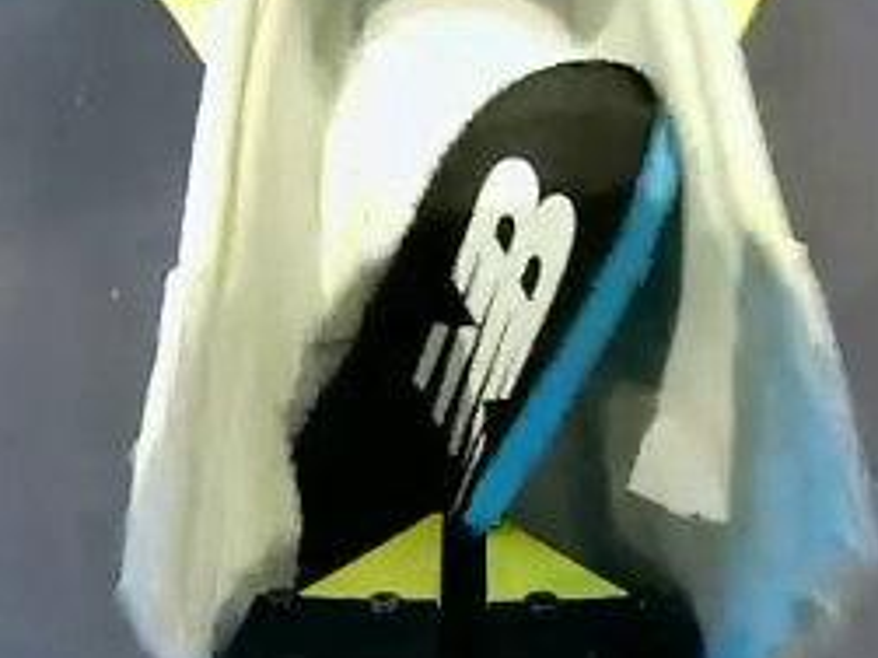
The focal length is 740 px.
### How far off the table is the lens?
17.3 cm

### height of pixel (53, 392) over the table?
0.0 cm

